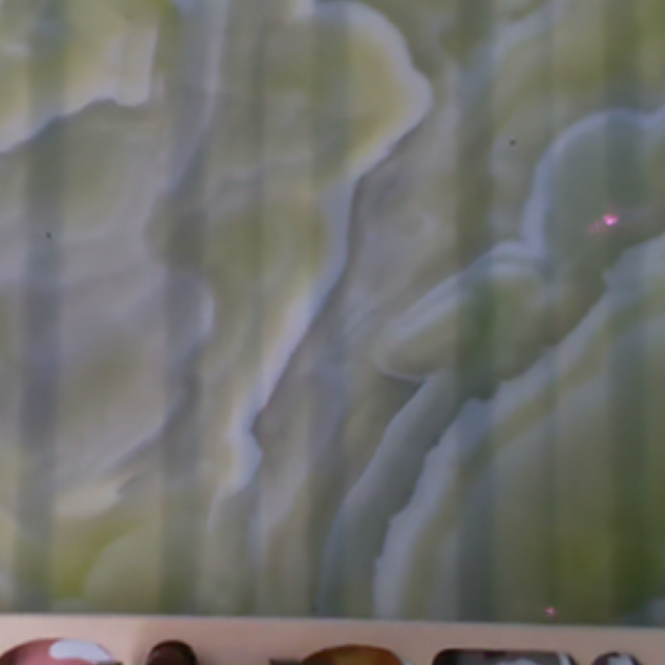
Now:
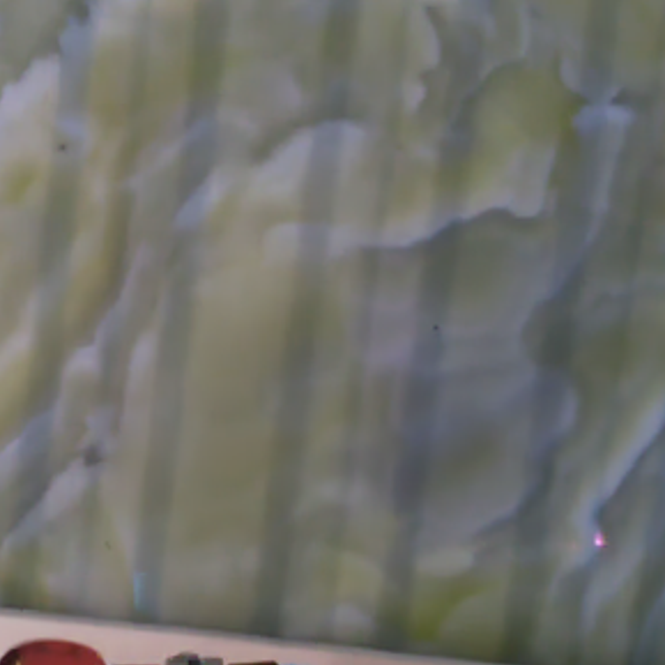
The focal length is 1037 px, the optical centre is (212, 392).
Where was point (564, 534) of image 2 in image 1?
[219, 454]
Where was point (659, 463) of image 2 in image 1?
[316, 360]
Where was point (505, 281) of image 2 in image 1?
[119, 177]
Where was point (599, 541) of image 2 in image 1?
[259, 458]
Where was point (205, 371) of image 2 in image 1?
out of view
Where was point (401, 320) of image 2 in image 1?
[9, 232]
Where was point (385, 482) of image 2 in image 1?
[9, 414]
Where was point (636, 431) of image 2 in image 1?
[285, 327]
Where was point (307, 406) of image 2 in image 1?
out of view
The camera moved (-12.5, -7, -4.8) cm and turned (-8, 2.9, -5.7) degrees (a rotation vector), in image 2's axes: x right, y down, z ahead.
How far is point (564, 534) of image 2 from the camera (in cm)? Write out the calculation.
Match in image 1: (219, 454)
Lens distortion: small
With the camera's turn undone = (219, 454) rotated by (8, -2.9, 5.7) degrees = (167, 307)
Shift in x = 167 − 564 = -397 px
Pixels from centre = 167 − 212 = -45 px
Depth = (focal length × move right − pixels from centre × move ahead) ÷ shift = (1037 × (-12.5) − (-45) × (-4.8)) ÷ (-397) = (-12962.5 − 216) ÷ (-397) = -13178.5 ÷ (-397) = 33.2 cm
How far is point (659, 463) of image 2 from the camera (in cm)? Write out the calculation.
Match in image 1: (316, 360)
Lens distortion: small
With the camera's turn undone = (316, 360) rotated by (8, -2.9, 5.7) degrees = (274, 222)
Shift in x = 274 − 659 = -385 px
Pixels from centre = 274 − 212 = 62 px
Depth = (focal length × move right − pixels from centre × move ahead) ÷ shift = (1037 × (-12.5) − 62 × (-4.8)) ÷ (-385) = (-12962.5 − (-297.6)) ÷ (-385) = -12664.9 ÷ (-385) = 32.9 cm
